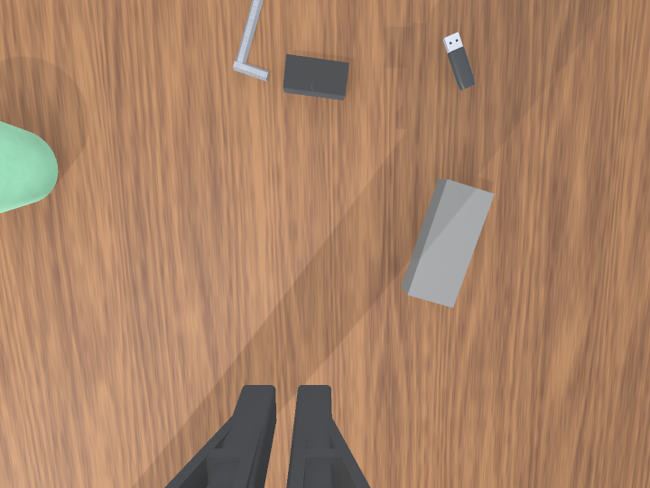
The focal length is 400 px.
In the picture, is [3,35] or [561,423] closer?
[3,35]

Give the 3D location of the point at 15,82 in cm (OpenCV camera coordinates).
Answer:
(-24.9, -13.0, 32.5)

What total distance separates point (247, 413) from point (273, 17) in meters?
0.320

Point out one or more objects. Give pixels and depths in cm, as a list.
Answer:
- block (315, 77): 31.4 cm
- plug (459, 61): 32.5 cm
- hex key (246, 44): 32.0 cm

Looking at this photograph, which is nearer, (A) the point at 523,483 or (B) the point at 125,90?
(B) the point at 125,90

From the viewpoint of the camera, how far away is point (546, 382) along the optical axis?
38.6 centimetres

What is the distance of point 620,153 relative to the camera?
35.2 cm

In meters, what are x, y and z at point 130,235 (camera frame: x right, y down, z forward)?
(-0.168, -0.007, 0.349)

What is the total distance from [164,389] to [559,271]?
0.378 meters

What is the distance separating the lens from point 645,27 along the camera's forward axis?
33.5cm

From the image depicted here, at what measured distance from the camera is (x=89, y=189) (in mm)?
342

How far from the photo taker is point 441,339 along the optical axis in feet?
1.231

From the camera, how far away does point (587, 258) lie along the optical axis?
36.7 cm

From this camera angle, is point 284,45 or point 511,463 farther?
point 511,463

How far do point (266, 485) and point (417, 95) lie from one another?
0.388m

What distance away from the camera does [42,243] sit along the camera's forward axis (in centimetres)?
34.8

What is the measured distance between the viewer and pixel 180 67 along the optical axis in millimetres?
328

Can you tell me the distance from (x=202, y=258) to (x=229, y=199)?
0.058 m
